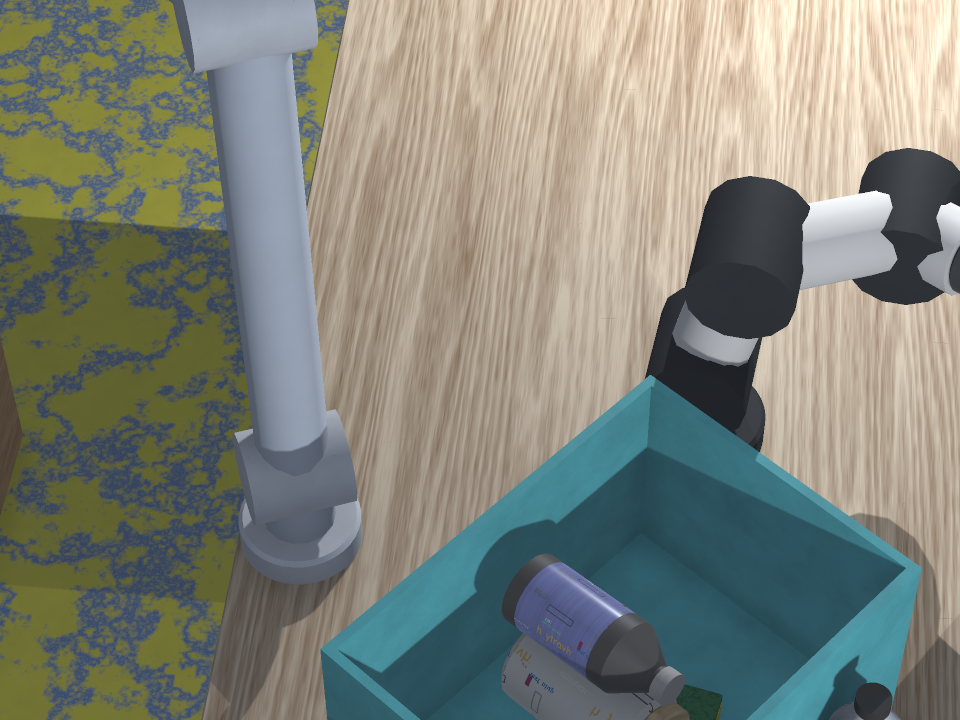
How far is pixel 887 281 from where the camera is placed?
234.1 cm

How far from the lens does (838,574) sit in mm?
2182

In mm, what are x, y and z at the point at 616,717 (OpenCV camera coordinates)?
(114, 298, 2121)

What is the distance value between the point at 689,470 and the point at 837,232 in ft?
0.822

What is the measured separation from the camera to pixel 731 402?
7.684 feet

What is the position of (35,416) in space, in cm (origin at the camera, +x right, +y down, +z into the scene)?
(-63.3, 8.1, 362.4)

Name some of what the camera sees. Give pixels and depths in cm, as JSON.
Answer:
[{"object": "bottle", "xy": [589, 630], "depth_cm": 208.8}]

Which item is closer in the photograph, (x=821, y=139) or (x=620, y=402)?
(x=620, y=402)

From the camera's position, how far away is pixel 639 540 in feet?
7.836

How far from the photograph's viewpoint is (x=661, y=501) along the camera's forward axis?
2.332 m

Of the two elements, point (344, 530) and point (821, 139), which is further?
point (821, 139)

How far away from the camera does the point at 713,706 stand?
222.3 cm

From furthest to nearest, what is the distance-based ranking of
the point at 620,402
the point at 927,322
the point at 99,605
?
the point at 99,605 > the point at 927,322 > the point at 620,402

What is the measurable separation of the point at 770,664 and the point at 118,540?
1405mm

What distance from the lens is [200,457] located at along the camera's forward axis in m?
3.573

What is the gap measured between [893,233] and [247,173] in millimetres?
630

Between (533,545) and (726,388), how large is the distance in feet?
0.808

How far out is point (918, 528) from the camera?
7.869 feet
